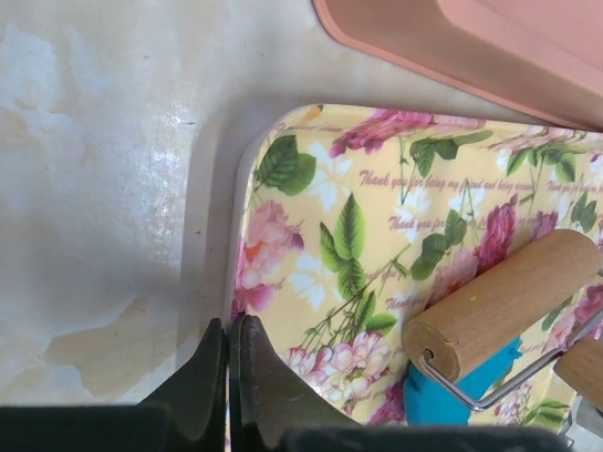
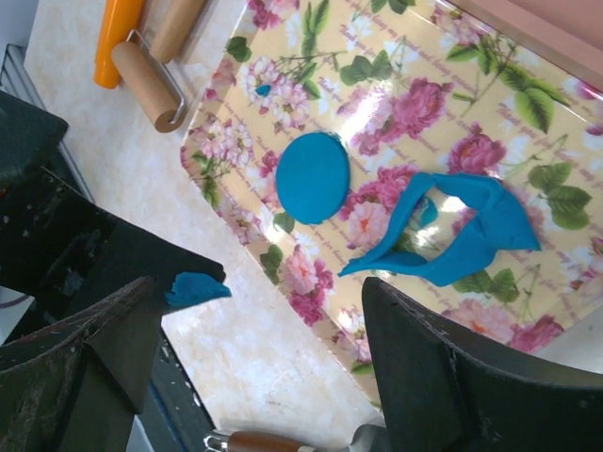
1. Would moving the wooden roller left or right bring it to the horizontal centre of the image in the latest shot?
right
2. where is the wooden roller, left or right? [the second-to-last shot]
right
